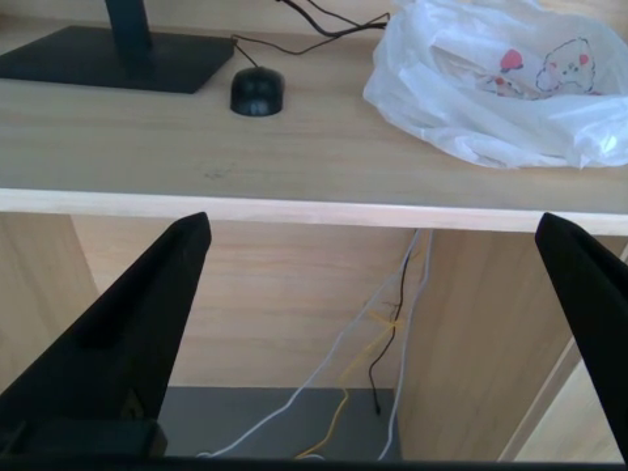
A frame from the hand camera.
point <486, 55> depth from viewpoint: 54.8 centimetres
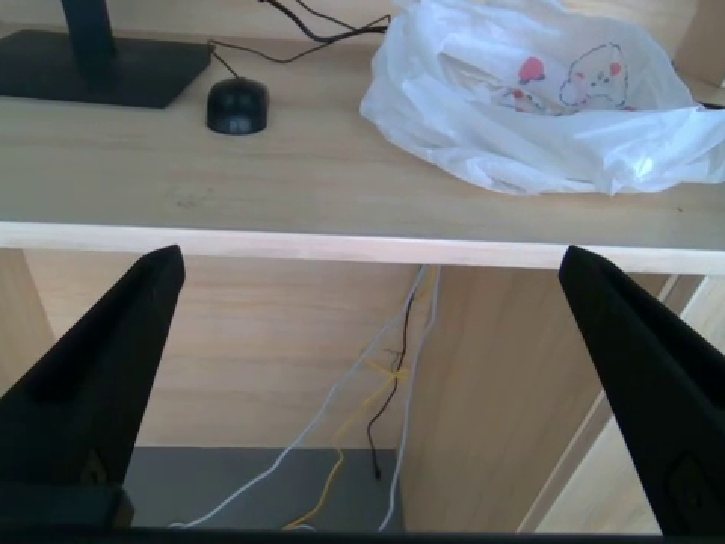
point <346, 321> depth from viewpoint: 101.0 centimetres
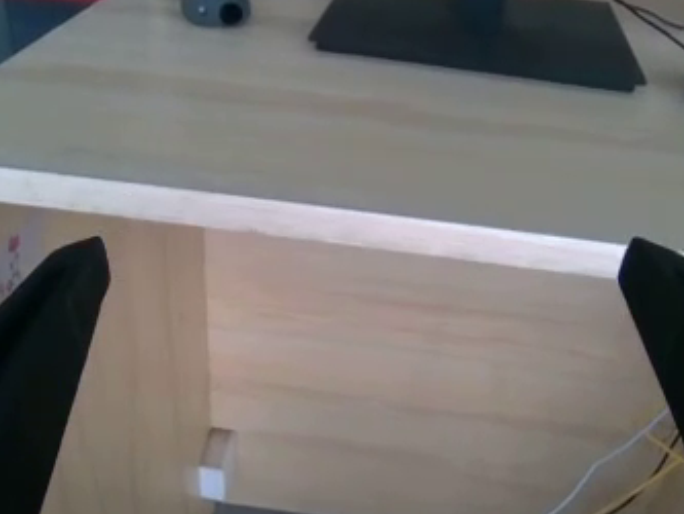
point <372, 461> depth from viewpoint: 114.0 centimetres
